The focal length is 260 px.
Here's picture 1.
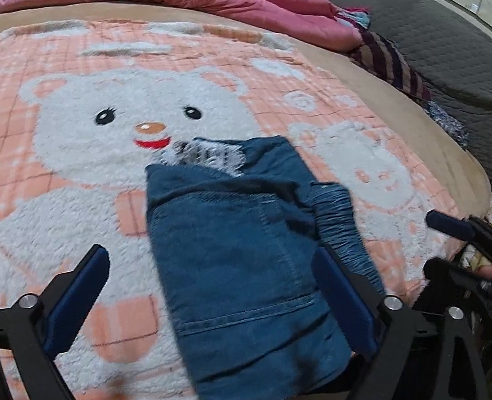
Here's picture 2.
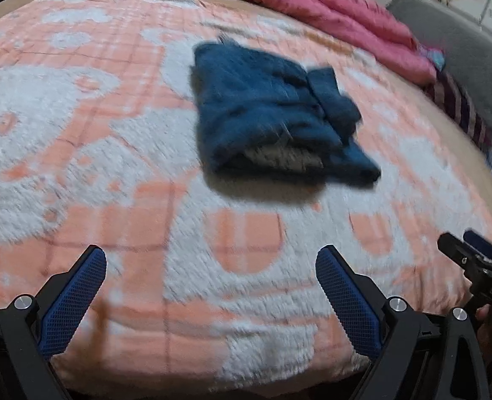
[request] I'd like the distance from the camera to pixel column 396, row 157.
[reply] Approximately 33.6 cm.
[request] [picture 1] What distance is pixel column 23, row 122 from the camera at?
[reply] Approximately 21.2 cm.
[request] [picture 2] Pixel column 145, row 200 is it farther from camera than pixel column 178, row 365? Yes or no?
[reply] Yes.
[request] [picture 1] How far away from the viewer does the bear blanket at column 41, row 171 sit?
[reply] Approximately 19.0 cm.
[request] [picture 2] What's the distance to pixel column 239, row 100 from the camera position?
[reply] Approximately 18.8 cm.
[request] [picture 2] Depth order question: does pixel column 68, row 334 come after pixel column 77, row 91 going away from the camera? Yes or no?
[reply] No.
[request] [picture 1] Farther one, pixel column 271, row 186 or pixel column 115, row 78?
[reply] Pixel column 115, row 78.
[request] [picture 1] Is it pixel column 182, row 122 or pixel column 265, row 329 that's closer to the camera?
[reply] Pixel column 265, row 329.
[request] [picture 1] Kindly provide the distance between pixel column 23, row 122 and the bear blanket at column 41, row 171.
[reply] Approximately 9.4 cm.
